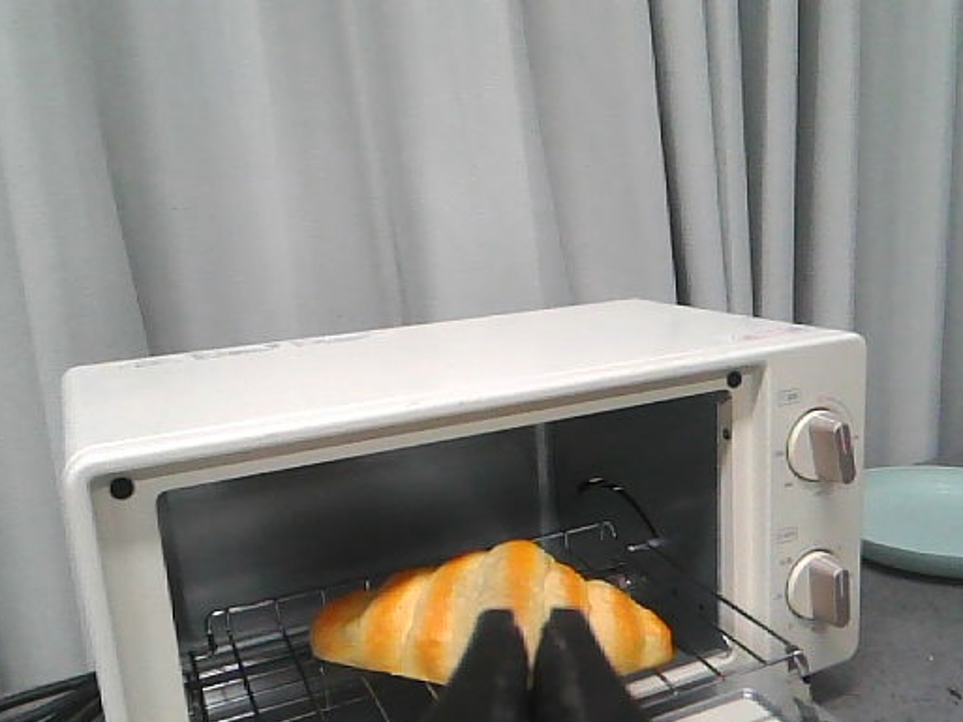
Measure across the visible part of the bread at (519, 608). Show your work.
True size ≈ 15.6 cm
Endpoints: (317, 619), (635, 603)
Size in the image = √((635 - 317)² + (619 - 603)²) = 318 px
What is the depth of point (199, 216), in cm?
60.3
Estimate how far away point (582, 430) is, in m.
0.582
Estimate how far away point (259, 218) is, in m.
0.609
